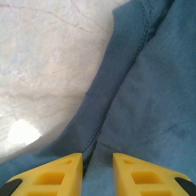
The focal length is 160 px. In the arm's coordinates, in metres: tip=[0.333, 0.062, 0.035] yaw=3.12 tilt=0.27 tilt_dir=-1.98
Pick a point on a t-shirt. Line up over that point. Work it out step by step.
T-shirt: pixel (173, 96)
Where the gripper would land: (96, 157)
Offset right in the image: about 0.045 m
Offset up in the image: about 0.037 m
Image right, in the arm's axes = (cos(yaw), sin(yaw)) = (cos(3.12), sin(3.12)) = (-1.000, 0.022)
Image up, in the arm's axes = (-sin(yaw), cos(yaw)) = (-0.022, -1.000)
Move = offset right * image right + offset up * image up = 0.045 * (-1.000, 0.022) + 0.037 * (-0.022, -1.000) = (-0.046, -0.036) m
New position = tip + move = (0.333, 0.062) + (-0.046, -0.036) = (0.287, 0.026) m
Distance to move = sqrt((-0.046)^2 + (-0.036)^2) = 0.058 m
Lined up already (within 0.02 m)? 0.058 >= 0.02, so no
